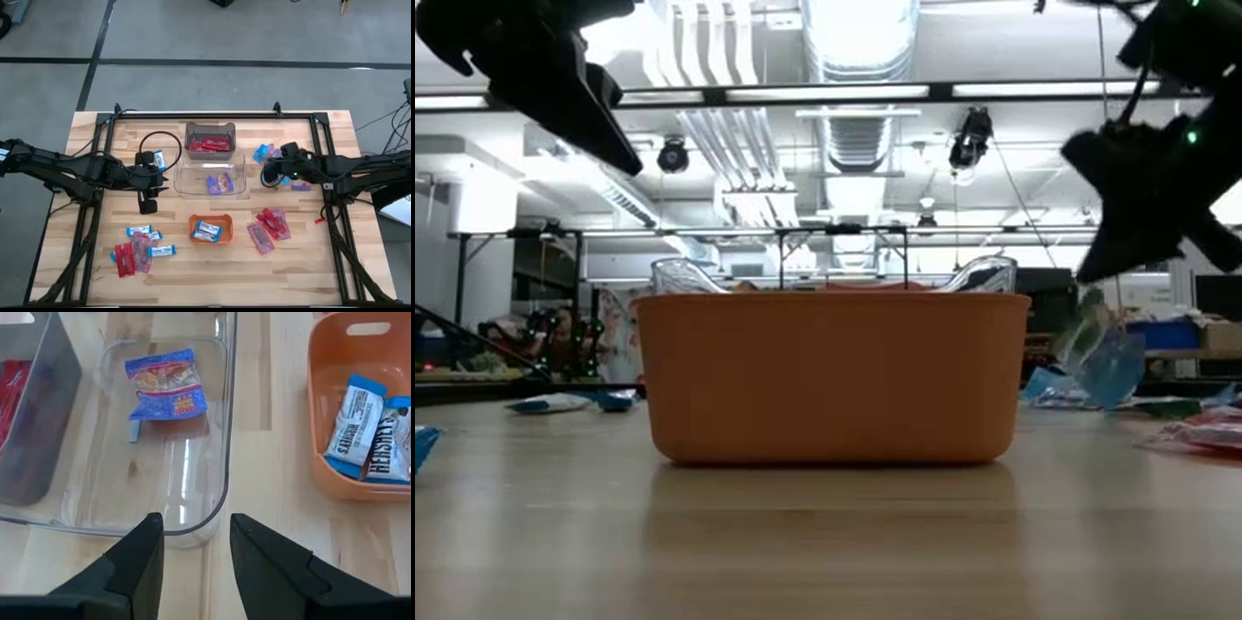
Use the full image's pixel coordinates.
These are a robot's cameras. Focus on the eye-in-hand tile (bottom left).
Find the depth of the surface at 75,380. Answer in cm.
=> 34.6 centimeters.
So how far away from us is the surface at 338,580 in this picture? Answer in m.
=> 0.066 meters.
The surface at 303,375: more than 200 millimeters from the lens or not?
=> Yes.
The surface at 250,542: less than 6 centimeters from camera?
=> No.
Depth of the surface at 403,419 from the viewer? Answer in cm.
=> 28.8 centimeters.
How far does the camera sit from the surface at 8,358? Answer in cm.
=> 36.8 centimeters.
